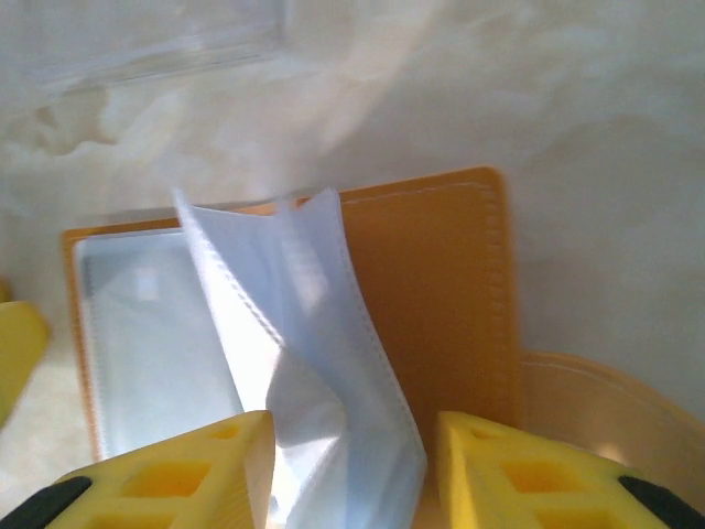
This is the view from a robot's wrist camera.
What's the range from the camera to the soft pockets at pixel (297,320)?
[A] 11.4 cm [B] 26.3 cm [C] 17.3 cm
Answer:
A
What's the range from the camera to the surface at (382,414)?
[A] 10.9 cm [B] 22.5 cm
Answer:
A
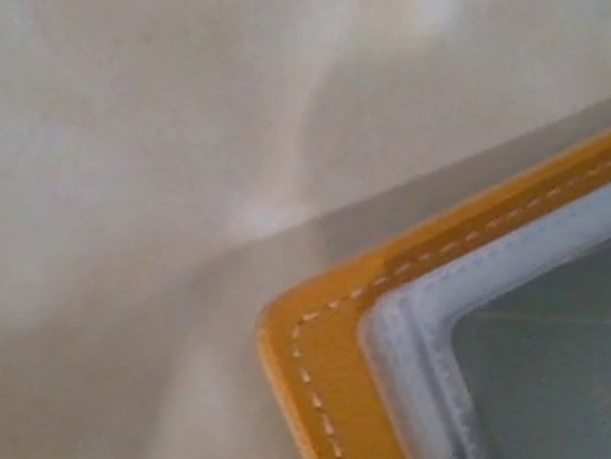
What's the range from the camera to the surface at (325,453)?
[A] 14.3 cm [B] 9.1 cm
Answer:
B
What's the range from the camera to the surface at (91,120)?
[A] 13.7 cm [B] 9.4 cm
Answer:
B
